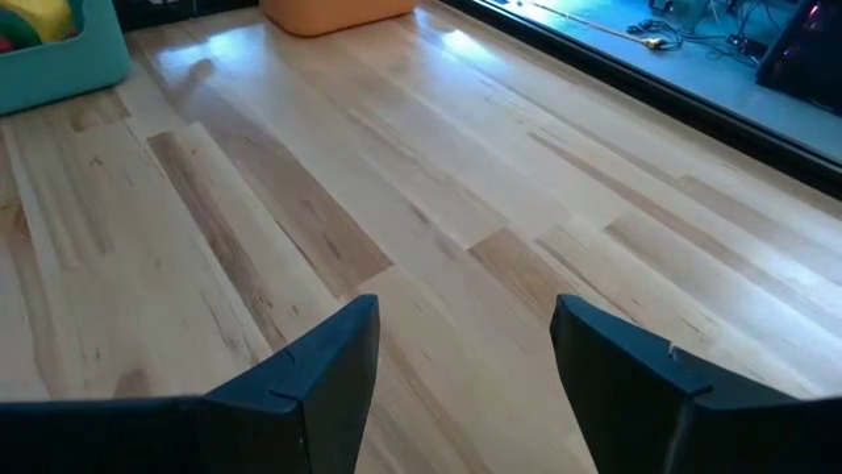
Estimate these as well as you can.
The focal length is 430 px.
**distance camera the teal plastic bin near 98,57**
The depth of the teal plastic bin near 98,57 is 37.2 cm.

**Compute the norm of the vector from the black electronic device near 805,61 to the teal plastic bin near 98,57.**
The distance of the black electronic device near 805,61 from the teal plastic bin near 98,57 is about 278.4 cm.

